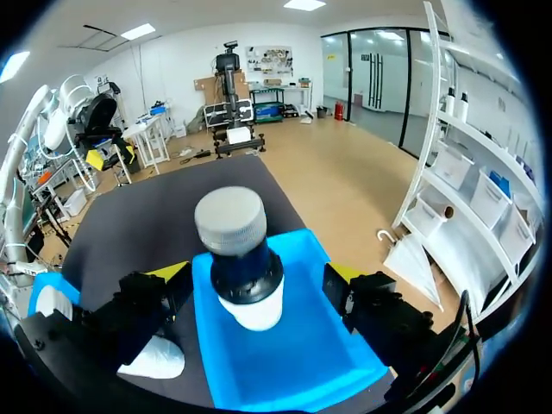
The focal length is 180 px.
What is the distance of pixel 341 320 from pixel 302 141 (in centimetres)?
281.7

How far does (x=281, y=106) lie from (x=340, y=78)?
64.64 inches

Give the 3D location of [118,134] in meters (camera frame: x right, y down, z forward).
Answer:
(-0.343, -0.158, 0.299)

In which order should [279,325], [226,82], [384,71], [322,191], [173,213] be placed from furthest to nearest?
[384,71] → [226,82] → [322,191] → [173,213] → [279,325]

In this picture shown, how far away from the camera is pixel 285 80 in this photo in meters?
3.717

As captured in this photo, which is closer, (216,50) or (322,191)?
(322,191)

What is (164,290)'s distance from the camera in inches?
2.66

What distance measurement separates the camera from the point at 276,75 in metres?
3.578

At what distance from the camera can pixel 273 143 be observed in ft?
8.899

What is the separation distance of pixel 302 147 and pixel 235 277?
8.800 ft

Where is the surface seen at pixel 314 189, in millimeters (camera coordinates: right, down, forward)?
(483, -127, 1778)

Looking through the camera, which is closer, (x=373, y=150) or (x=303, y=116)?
(x=373, y=150)

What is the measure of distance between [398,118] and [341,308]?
3.631 m

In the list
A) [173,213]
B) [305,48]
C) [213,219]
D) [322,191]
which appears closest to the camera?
[213,219]

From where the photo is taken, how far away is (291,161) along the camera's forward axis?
224.8cm

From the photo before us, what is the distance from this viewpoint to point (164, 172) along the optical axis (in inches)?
89.38

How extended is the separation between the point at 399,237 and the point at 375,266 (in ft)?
1.213

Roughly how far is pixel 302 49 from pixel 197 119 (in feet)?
10.090

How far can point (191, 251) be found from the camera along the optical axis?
0.317 m

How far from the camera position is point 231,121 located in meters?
2.290

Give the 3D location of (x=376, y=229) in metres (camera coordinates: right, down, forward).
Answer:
(0.910, 0.229, 1.295)

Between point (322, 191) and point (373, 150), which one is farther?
point (373, 150)

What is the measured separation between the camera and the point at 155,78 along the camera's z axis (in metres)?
2.751
